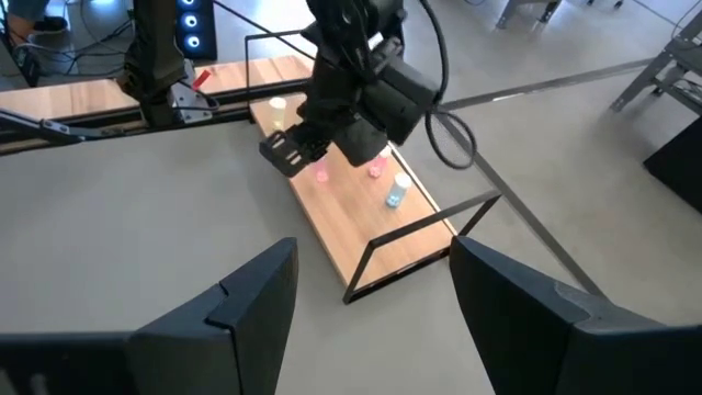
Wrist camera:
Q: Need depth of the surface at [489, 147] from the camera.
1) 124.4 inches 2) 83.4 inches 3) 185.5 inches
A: 2)
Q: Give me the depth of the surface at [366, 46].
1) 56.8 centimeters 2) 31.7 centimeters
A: 2)
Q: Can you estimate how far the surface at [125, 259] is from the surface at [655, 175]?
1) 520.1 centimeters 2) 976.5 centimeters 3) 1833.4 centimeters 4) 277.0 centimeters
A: 4)
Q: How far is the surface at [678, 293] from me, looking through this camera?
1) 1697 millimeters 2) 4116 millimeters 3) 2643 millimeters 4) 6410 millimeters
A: 1)
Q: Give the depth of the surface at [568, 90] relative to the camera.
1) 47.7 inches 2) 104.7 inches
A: 2)
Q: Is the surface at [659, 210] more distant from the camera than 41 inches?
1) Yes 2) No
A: 1)
